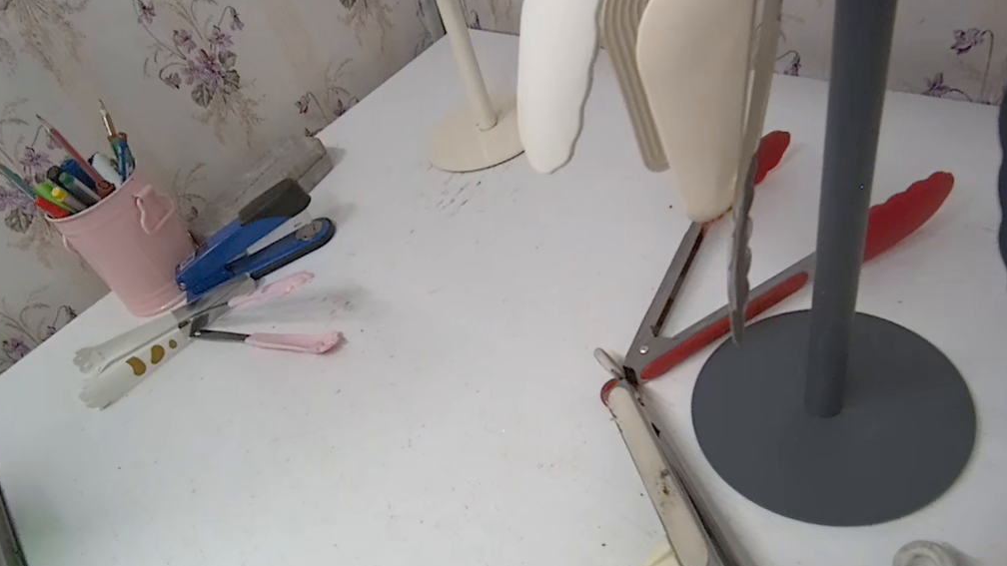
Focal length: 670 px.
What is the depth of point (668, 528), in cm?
33.2
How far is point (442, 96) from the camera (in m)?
0.782
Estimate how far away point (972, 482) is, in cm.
33.0
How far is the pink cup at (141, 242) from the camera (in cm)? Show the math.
Physical span: about 9.1 cm
Endpoints: (96, 273), (179, 217)
Span in pixels = sqrt((179 - 96)^2 + (273 - 217)^2) = 100 px
Depth = focal length * physical span / span in pixels = 670 * 9.1 / 100 = 61.0 cm
